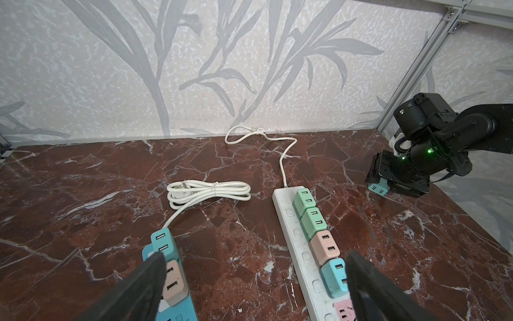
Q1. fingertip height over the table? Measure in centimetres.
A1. The tips are 25.6 cm up.

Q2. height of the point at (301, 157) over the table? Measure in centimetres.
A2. Its height is 0.0 cm.

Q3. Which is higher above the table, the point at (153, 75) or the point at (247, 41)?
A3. It's the point at (247, 41).

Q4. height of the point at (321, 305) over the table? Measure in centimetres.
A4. It's 3.0 cm up.

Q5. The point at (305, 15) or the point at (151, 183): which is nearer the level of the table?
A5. The point at (151, 183) is lower.

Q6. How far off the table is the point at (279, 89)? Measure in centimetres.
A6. Its height is 12.6 cm.

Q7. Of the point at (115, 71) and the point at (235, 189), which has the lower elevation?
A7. It's the point at (235, 189).

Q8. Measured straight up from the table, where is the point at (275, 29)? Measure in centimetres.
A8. It's 27.0 cm up.

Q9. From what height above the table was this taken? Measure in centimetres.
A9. It's 35.7 cm up.

